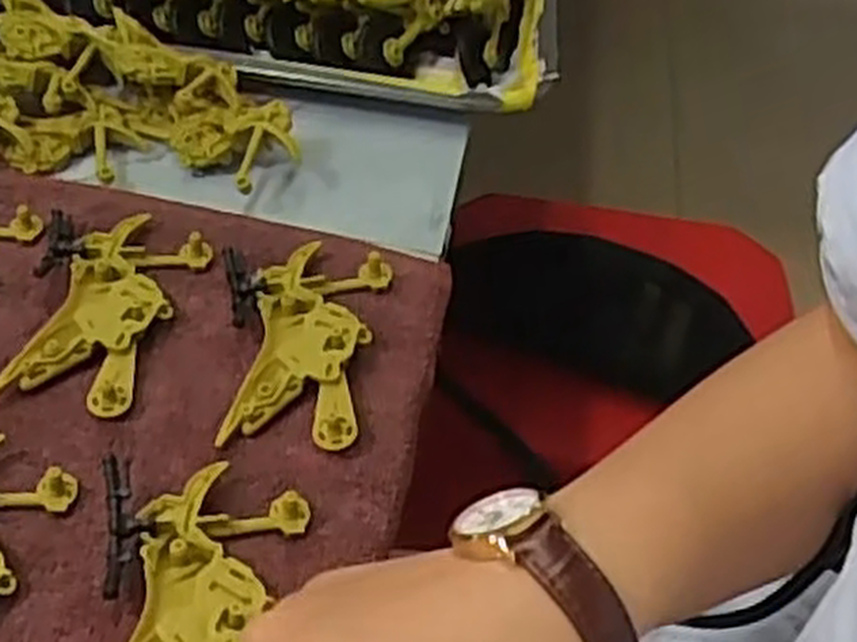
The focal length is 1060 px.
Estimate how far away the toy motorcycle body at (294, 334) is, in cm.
41.7
